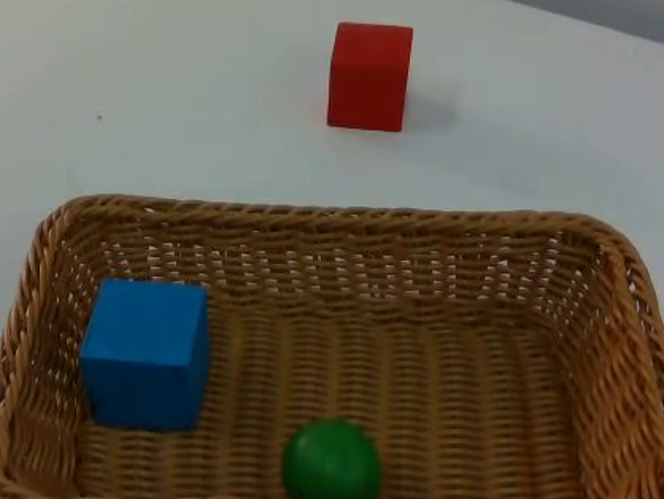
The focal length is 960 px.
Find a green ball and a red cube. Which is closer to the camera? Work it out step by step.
Green ball: at (329, 461), depth: about 40.7 cm
Red cube: at (372, 73), depth: about 61.2 cm
Compare the depths: 40.7 < 61.2
Closer to the camera: green ball
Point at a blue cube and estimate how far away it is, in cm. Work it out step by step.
Position in the image: (146, 355)
Opposite edges: (140, 428), (148, 284)
Size in the image = sqrt((148 - 140)^2 + (428 - 284)^2) = 144 px
True size: about 6.9 cm
Distance from the camera = focal length * true size / size in the image = 960 * 6.9 / 144 = 46.0 cm
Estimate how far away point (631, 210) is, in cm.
58.6
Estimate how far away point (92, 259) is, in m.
0.512
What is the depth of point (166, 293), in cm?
45.2
